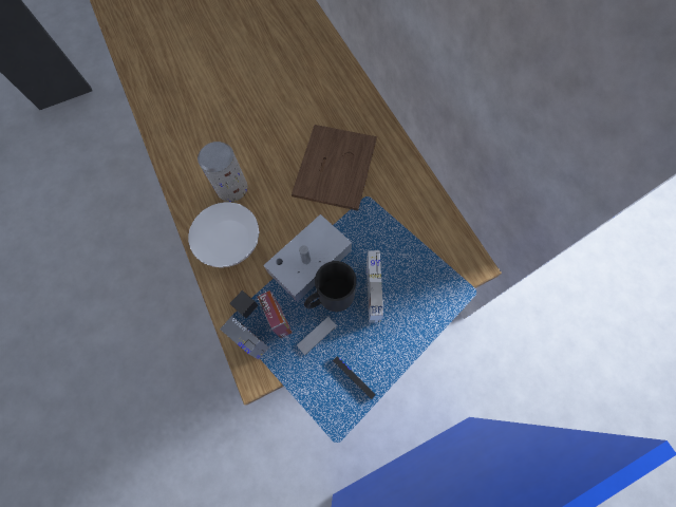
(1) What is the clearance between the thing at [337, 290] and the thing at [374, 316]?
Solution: around 1 inch
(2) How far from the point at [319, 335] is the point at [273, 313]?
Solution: around 5 inches
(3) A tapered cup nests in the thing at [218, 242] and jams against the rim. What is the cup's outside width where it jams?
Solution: around 5 inches
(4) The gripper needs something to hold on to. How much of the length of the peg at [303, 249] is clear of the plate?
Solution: around 2 inches
